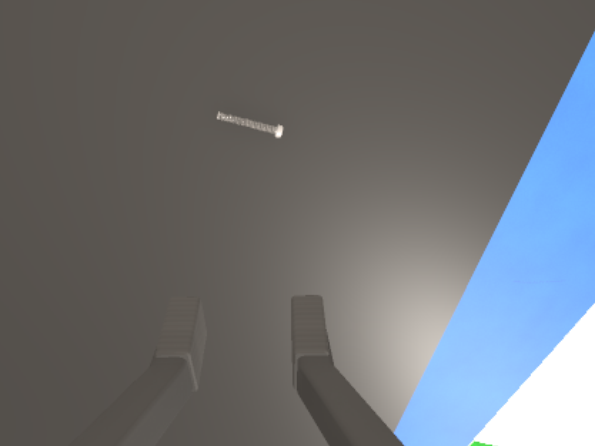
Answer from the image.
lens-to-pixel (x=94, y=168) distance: 0.16 metres
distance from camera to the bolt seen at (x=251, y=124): 0.15 metres
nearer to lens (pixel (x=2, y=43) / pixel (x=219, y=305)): pixel (x=2, y=43)
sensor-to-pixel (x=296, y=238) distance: 0.18 metres
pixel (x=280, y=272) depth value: 0.19 metres
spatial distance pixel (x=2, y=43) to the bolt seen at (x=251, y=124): 0.08 metres
